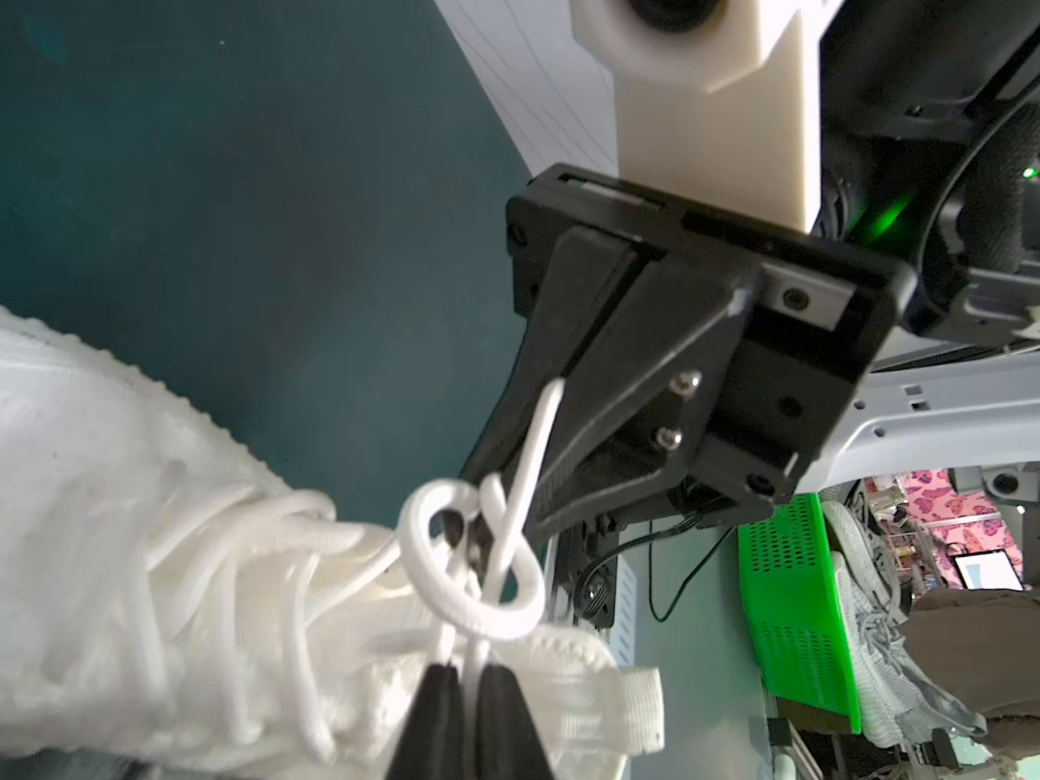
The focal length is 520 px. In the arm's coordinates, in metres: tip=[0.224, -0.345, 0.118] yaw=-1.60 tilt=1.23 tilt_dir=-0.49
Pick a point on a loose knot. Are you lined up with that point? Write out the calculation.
Loose knot: pixel (459, 596)
Where the gripper would land, going straight down: (327, 703)
Error right in the picture ≈ -0.012 m (as if seen from straight overhead; perspective puts the point's pixel right of the landing spot)
Error up in the picture ≈ 0.014 m
Picture right, in the arm's axes = (cos(yaw), sin(yaw)) = (cos(-1.60), sin(-1.60)) = (-0.029, -1.000)
Picture up, in the arm's axes = (-sin(yaw), cos(yaw)) = (1.000, -0.029)
Move = error right × picture right + error up × picture up = -0.012 × (-0.029, -1.000) + 0.014 × (1.000, -0.029) = (0.014, 0.012) m
Goal = tip + move = (0.224, -0.345) + (0.014, 0.012) = (0.238, -0.333) m
Length of the move = √(0.014² + 0.012²) = 0.018 m
Lined up (within 0.02 m)? 0.018 < 0.02, so yes
